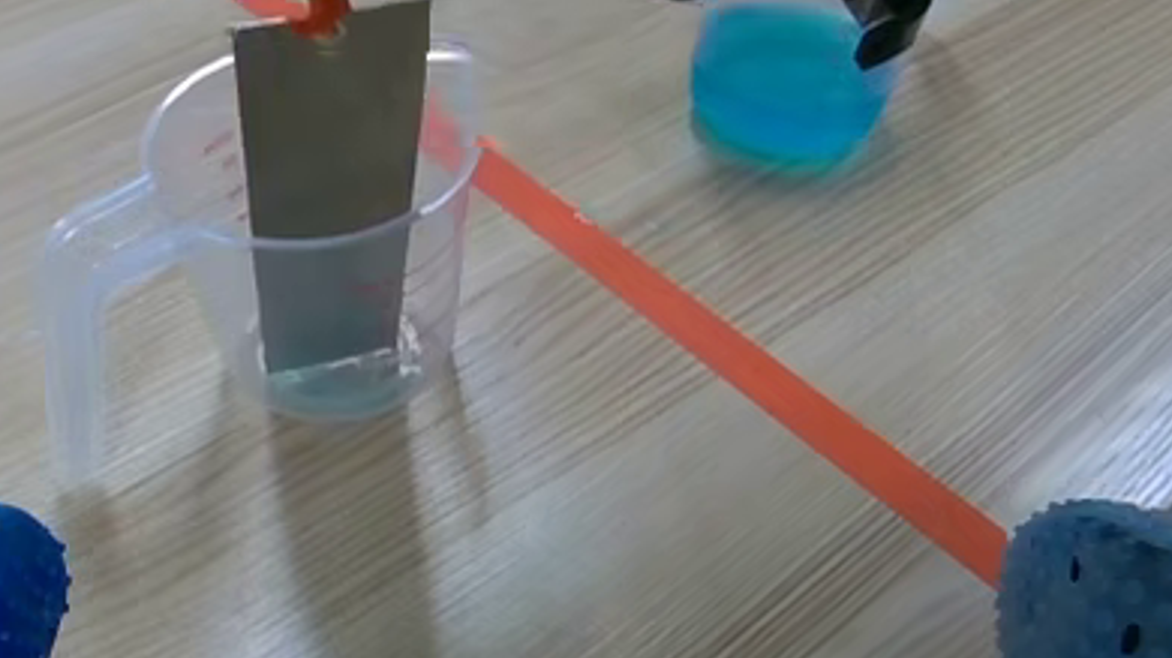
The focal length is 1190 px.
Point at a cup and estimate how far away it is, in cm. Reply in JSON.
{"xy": [353, 310], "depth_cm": 32.4}
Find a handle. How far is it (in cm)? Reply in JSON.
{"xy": [112, 244], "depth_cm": 31.5}
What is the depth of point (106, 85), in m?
0.492
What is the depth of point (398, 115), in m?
0.284
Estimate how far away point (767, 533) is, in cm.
34.9
